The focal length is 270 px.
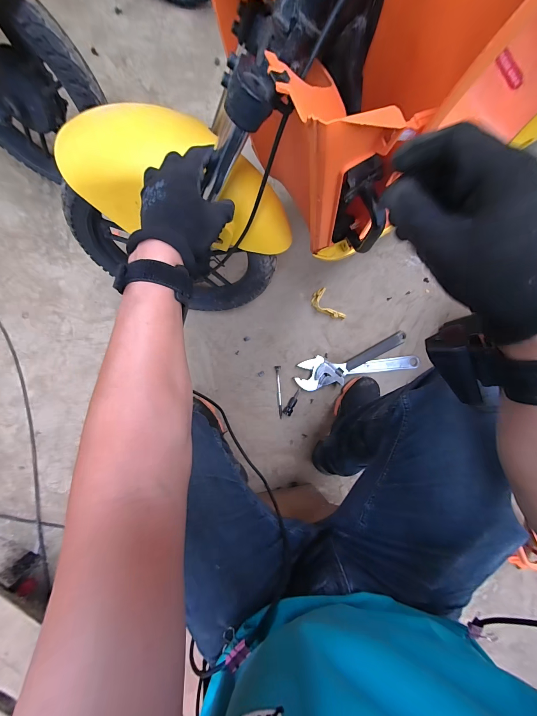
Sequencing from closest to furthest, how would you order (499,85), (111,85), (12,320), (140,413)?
(140,413) → (499,85) → (12,320) → (111,85)

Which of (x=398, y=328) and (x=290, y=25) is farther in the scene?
(x=398, y=328)

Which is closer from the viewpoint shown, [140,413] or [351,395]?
[140,413]

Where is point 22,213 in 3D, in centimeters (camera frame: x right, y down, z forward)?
(-65.4, -38.4, 71.9)

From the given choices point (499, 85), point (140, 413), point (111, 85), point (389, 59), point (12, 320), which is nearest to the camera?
point (140, 413)

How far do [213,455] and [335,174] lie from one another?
1.082 feet

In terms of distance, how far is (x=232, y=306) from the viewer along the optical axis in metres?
0.670

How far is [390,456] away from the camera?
378 mm

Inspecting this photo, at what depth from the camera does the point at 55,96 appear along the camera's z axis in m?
0.550

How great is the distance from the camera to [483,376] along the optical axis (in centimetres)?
21.9

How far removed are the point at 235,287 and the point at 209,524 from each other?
0.479 m

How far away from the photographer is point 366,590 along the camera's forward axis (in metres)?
0.331

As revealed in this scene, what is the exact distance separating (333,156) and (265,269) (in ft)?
0.960

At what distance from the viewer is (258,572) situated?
0.322 m

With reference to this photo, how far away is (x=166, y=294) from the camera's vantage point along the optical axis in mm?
245

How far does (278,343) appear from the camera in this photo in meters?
0.751

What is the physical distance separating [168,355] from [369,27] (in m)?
0.369

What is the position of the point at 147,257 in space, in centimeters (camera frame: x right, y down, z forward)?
(-10.8, -9.0, 24.2)

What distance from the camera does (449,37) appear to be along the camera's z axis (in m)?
0.240

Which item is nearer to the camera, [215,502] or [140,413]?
[140,413]

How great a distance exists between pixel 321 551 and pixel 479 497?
215 millimetres

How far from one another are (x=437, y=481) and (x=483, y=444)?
0.069 m

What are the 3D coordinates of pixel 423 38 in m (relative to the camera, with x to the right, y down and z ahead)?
(0.146, -0.302, 0.256)
